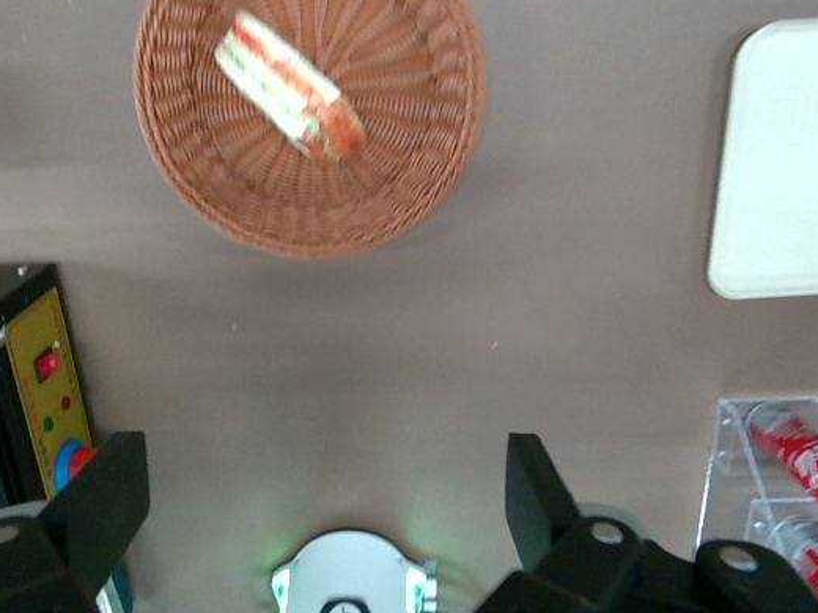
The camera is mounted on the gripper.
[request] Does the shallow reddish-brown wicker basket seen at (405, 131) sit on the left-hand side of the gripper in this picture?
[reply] nope
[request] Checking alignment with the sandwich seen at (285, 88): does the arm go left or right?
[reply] left
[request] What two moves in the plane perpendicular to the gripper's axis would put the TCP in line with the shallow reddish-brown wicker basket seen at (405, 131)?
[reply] 4.0 cm to the right, 9.1 cm up
